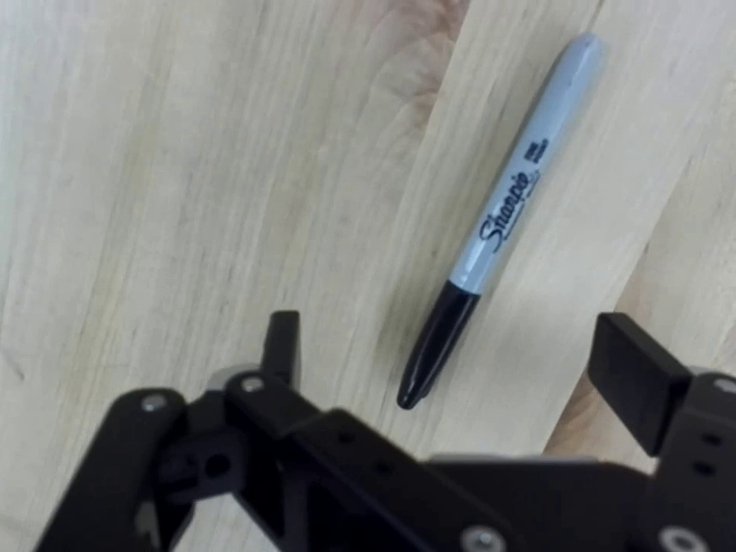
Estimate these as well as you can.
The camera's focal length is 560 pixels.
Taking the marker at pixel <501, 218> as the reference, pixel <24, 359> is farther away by 2.8 centimetres.
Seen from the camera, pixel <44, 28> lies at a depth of 17.7 centimetres.
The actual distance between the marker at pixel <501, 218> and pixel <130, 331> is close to 14.0 centimetres.
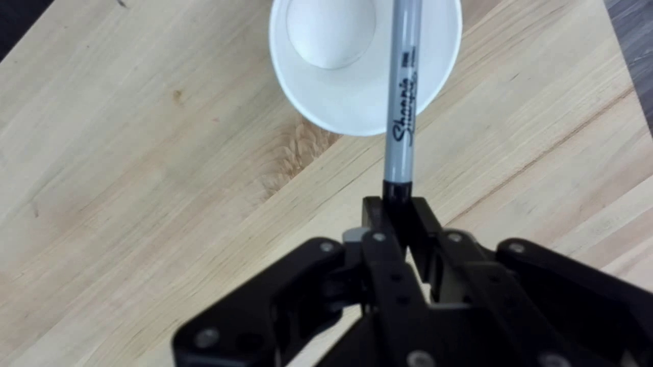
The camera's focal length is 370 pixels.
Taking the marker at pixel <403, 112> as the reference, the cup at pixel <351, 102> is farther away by 6.0 centimetres.
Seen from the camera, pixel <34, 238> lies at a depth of 30.3 centimetres.
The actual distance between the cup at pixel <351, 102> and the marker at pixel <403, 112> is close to 6.5 centimetres.
